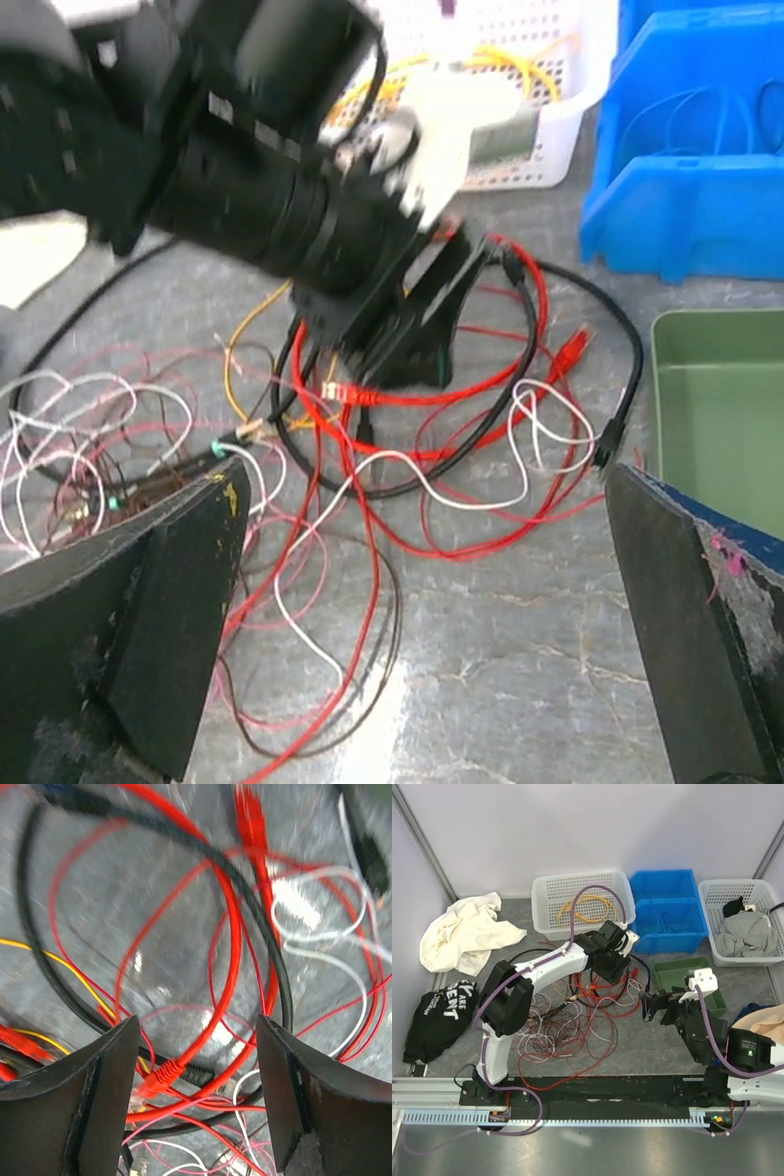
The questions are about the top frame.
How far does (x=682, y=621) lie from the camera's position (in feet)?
0.338

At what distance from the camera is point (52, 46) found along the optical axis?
19.5 cm

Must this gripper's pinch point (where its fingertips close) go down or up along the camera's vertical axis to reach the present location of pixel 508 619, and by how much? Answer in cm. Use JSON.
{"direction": "down", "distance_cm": 11.4}

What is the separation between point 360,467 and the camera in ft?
1.429

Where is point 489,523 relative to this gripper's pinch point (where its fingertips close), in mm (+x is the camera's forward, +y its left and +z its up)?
(259, -55, -64)

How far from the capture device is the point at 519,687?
1.163 feet

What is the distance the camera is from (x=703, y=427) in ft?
1.299

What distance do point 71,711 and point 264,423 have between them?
39.4 cm

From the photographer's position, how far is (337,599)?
16.17 inches

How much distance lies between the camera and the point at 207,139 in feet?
0.784

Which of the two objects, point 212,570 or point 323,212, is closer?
point 212,570

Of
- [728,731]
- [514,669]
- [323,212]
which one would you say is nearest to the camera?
[728,731]

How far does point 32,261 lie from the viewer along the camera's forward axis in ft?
2.200

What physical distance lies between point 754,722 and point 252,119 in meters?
0.239

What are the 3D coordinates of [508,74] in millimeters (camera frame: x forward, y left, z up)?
(626, -117, 317)

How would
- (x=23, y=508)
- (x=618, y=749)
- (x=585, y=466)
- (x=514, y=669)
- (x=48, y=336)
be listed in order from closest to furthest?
(x=618, y=749) → (x=514, y=669) → (x=585, y=466) → (x=23, y=508) → (x=48, y=336)

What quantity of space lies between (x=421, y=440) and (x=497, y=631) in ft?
0.456

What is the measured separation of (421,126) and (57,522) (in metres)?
0.410

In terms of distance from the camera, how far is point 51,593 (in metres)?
0.082

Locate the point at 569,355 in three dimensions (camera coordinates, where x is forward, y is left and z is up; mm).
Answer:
(439, -124, 26)

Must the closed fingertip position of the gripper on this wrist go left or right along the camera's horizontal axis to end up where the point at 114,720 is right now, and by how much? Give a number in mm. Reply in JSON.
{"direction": "left", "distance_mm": 47}

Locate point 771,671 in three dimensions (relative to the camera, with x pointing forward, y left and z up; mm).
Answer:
(76, -47, -35)

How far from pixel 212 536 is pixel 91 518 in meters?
0.410

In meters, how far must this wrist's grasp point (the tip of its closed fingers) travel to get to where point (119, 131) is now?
0.151

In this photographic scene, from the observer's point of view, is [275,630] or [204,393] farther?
[204,393]

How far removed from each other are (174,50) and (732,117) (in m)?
0.432

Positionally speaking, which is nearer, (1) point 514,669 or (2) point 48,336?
(1) point 514,669
